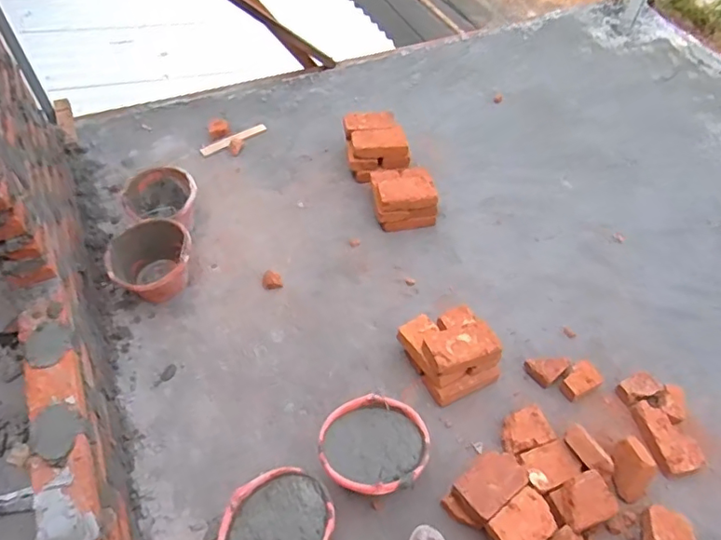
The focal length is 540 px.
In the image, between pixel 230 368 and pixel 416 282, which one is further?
pixel 416 282

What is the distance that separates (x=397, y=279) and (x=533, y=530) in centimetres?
83.3

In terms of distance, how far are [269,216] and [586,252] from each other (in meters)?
1.10

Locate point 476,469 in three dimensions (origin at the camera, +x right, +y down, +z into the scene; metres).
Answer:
(0.270, 0.463, 1.246)

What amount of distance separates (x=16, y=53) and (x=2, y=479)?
1432 mm

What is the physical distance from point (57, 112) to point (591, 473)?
2.27m

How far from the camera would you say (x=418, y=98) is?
2281mm

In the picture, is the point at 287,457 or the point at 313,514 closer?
the point at 313,514

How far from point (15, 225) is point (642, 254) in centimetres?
183.2

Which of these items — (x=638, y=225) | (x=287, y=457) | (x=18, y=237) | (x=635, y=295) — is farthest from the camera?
(x=638, y=225)

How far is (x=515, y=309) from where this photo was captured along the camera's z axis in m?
1.69

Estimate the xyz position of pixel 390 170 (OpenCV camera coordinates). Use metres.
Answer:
(0.110, -0.357, 1.933)

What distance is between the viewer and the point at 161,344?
160.8 cm

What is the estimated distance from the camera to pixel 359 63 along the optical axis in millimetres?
2393

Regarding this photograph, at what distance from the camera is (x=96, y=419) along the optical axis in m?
1.28

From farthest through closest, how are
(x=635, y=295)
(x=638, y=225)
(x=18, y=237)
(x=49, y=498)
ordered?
(x=638, y=225) → (x=635, y=295) → (x=18, y=237) → (x=49, y=498)

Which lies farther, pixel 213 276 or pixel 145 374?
pixel 213 276

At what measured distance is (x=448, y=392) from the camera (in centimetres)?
145.1

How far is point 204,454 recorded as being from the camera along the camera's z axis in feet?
4.59

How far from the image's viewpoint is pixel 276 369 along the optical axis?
1547mm

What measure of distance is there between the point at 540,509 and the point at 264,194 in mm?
1329

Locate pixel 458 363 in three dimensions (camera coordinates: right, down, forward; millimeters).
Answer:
(261, 247, 1423)

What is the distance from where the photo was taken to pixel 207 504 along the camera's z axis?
1335mm
